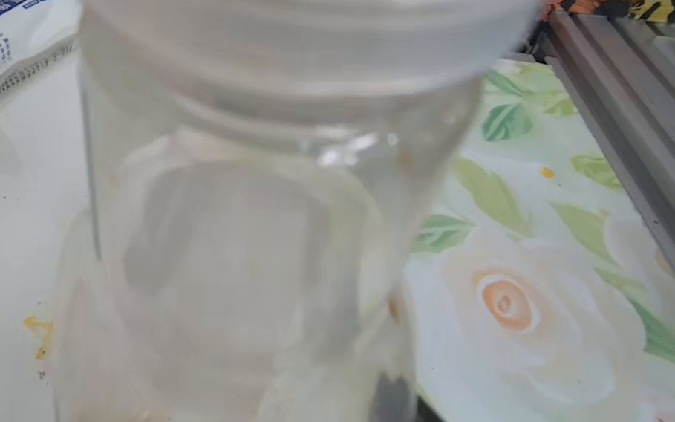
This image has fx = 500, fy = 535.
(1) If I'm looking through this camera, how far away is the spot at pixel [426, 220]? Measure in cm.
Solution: 29.2 centimetres from the camera.
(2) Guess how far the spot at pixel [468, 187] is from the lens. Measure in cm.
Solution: I'd say 31.8 centimetres.
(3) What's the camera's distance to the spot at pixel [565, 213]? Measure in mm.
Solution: 322 millimetres.
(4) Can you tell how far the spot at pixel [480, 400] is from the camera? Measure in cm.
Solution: 23.9 centimetres, roughly.
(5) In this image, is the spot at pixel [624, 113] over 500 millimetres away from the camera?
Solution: Nope.
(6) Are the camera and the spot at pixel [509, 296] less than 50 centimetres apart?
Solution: Yep.
